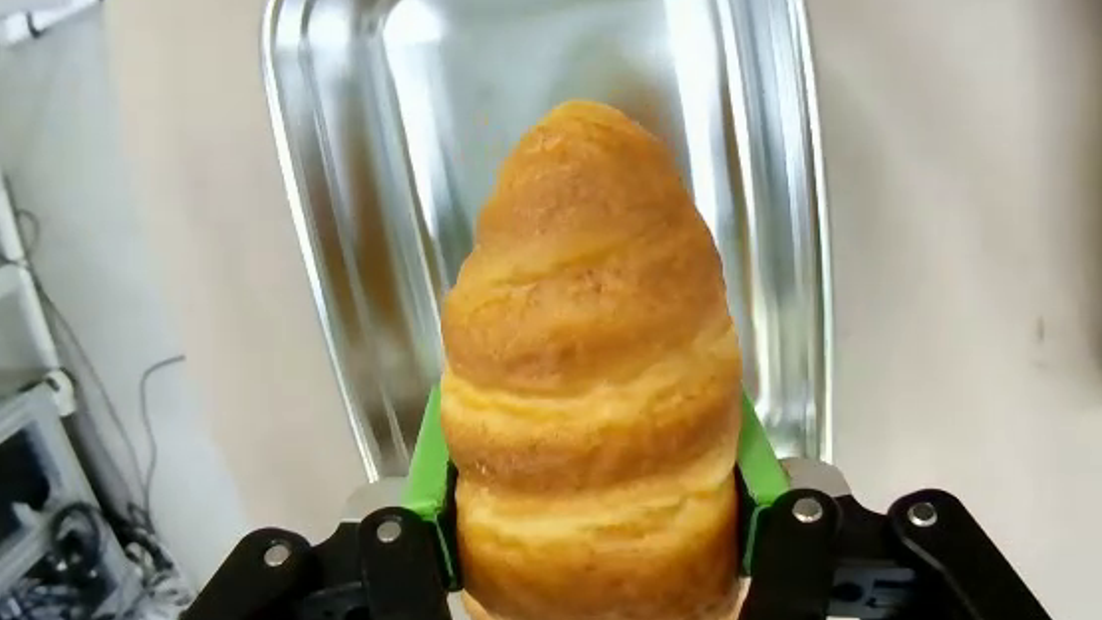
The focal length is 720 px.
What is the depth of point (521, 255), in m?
0.107
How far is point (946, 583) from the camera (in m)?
0.079
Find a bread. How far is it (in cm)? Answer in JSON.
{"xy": [590, 378], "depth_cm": 10.4}
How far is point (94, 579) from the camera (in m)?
1.353
